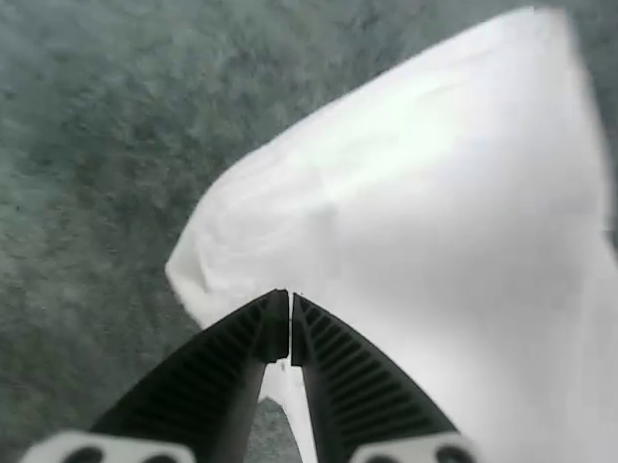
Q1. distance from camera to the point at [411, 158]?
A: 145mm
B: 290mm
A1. A: 145mm

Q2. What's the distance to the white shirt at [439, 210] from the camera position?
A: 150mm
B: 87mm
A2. A: 150mm

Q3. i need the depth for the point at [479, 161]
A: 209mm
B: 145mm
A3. B: 145mm

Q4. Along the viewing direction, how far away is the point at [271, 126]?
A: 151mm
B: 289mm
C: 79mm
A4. A: 151mm

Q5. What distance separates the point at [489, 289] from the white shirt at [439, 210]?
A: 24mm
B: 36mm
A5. B: 36mm

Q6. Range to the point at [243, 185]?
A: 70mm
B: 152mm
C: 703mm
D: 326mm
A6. B: 152mm

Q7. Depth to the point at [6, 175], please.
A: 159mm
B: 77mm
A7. A: 159mm

